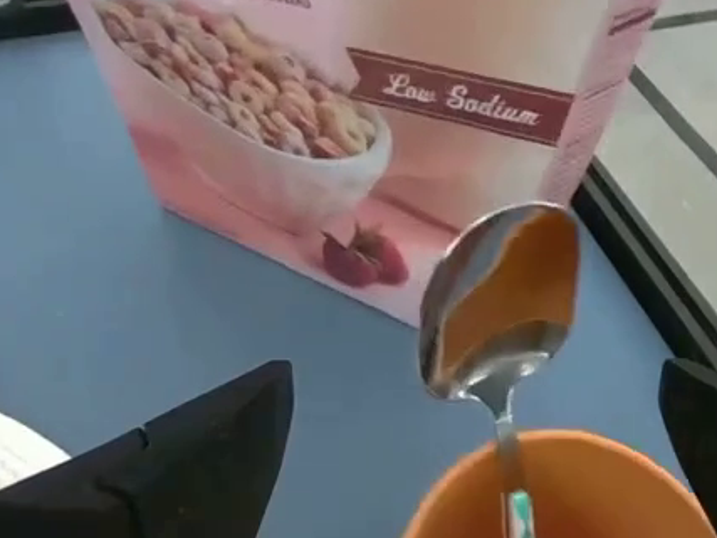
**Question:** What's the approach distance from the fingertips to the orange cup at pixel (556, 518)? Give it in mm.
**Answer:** 23

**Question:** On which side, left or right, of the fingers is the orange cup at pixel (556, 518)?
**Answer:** right

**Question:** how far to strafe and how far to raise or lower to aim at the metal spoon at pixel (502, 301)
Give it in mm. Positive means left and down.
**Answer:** -5, -19

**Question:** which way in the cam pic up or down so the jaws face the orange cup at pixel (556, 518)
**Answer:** down

